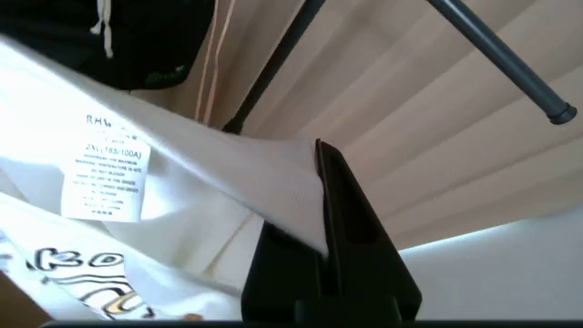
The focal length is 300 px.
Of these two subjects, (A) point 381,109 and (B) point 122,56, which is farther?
(A) point 381,109

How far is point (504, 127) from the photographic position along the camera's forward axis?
77.6 centimetres

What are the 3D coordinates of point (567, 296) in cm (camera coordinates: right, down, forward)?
(72.8, 34.2, 76.2)

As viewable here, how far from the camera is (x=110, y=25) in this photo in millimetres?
497

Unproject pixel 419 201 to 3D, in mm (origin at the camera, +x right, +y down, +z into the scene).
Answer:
(493, 137, 1106)

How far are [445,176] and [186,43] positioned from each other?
2.834 feet

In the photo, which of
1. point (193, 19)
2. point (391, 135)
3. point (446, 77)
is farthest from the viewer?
point (391, 135)

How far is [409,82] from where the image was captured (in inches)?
30.85

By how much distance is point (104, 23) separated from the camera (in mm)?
488

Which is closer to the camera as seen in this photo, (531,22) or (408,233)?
(531,22)

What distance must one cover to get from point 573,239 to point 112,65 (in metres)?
1.246

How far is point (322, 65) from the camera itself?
86.2cm

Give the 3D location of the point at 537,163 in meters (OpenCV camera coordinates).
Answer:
(0.694, -0.004, 0.810)

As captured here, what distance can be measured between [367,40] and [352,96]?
0.173 meters

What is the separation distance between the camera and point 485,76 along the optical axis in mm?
697

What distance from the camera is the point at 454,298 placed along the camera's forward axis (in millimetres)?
1019

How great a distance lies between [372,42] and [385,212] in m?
0.723

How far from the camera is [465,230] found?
1122 mm

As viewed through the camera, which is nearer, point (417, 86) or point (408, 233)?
point (417, 86)

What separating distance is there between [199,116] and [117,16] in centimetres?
69.0

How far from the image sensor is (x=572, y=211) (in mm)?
860

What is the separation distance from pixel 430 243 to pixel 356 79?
2.680 ft

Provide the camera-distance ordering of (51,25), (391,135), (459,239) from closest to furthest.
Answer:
(51,25), (391,135), (459,239)
